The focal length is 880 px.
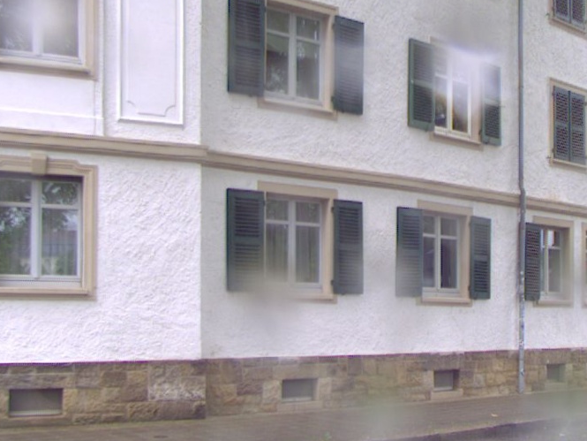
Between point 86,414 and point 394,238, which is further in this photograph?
point 394,238

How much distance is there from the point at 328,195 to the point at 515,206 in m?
4.83

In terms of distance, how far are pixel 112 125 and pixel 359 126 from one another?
171 inches

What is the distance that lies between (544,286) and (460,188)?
150 inches

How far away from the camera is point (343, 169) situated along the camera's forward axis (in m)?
14.7

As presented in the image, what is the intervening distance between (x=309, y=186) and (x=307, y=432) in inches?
175

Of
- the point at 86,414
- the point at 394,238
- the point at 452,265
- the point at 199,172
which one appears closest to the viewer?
the point at 86,414

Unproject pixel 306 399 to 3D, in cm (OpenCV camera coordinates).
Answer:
(21, 278, 1406)

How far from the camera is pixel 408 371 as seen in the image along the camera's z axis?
15190 mm

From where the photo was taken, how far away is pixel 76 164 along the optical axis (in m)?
12.5

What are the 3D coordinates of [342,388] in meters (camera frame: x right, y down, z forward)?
(0.81, 2.67, 14.28)

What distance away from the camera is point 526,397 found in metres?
15.9

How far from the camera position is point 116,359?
40.7 ft

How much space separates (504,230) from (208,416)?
7509 millimetres

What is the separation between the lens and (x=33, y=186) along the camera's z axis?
41.0 ft

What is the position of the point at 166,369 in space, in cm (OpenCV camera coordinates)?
(-181, 206, 1260)

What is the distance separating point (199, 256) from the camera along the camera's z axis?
1299cm

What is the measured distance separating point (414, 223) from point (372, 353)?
2.43m

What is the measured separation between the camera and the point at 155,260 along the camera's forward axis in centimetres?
1278

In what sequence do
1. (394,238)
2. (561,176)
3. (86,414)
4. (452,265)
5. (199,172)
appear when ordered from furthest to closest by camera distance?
(561,176)
(452,265)
(394,238)
(199,172)
(86,414)

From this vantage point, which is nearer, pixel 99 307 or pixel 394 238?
pixel 99 307

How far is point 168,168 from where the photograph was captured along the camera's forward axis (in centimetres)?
1295

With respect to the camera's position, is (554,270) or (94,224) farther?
(554,270)
